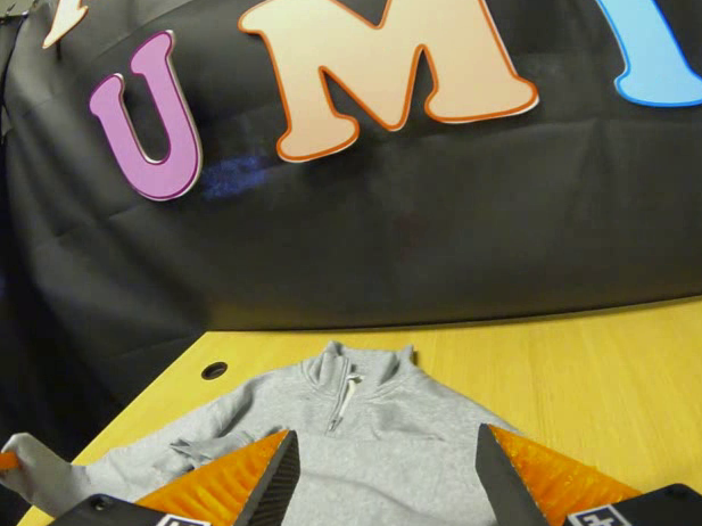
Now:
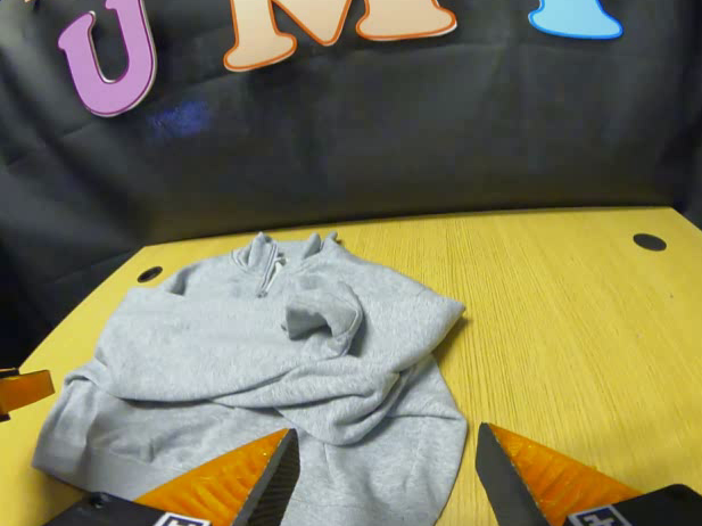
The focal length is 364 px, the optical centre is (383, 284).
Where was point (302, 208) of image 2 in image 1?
[375, 310]
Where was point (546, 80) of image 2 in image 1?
[637, 162]
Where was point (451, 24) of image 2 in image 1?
[532, 98]
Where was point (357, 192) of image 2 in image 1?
[436, 295]
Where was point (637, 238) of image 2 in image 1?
out of view
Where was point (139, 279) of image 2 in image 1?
[203, 374]
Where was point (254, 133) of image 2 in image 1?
[319, 229]
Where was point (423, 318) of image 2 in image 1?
hidden
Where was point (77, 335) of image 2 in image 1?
[139, 429]
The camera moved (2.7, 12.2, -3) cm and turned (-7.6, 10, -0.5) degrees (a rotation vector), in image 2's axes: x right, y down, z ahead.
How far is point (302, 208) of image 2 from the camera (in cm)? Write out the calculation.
In image 1: (375, 310)
Lens distortion: too large to triangulate
Depth by eye ~ 63.4 cm
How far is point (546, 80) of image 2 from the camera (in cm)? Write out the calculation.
In image 1: (637, 162)
Lens distortion: too large to triangulate
Depth by eye ~ 44.9 cm
